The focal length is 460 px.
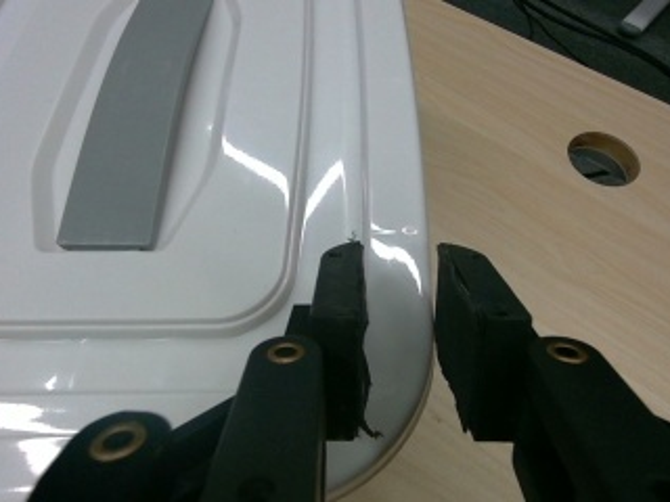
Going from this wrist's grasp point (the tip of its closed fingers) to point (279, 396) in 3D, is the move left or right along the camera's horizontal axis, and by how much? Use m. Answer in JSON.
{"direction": "left", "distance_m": 0.023}

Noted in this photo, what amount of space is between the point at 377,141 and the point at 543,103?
271mm

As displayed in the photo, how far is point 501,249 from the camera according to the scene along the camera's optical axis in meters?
0.270

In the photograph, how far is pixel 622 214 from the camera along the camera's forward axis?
0.924 ft

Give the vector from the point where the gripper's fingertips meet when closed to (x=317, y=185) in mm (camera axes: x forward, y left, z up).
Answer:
(10, 20, 26)

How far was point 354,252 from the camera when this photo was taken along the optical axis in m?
0.095

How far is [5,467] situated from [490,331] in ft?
0.287

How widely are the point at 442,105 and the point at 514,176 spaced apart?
0.258 feet

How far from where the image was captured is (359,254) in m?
0.094

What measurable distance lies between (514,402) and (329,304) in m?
0.035

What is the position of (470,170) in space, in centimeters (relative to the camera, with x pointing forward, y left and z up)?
(30.1, -9.1, 5.4)

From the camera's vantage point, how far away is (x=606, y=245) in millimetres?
271

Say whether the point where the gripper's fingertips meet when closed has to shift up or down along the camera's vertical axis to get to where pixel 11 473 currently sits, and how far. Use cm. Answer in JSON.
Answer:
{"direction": "down", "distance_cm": 3.1}

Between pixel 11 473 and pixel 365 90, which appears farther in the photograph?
pixel 365 90

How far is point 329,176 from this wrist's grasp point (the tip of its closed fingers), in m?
0.034

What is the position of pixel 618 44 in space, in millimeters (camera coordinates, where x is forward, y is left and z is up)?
(1337, -871, 633)

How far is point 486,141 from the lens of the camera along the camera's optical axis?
31.4 centimetres

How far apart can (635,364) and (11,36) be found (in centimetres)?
31.8

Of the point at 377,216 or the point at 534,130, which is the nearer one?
the point at 377,216

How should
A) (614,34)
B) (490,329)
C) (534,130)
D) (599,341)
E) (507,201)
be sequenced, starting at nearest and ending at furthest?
(490,329)
(599,341)
(507,201)
(534,130)
(614,34)

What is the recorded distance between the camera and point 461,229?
0.910 ft

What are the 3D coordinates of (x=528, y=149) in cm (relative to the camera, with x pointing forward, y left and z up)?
(31.0, -13.6, 7.1)

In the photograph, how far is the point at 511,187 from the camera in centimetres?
29.3

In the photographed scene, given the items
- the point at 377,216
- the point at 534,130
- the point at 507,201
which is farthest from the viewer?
the point at 534,130

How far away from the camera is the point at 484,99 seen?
1.102 ft

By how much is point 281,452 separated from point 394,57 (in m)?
0.131

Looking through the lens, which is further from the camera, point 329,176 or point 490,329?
point 329,176
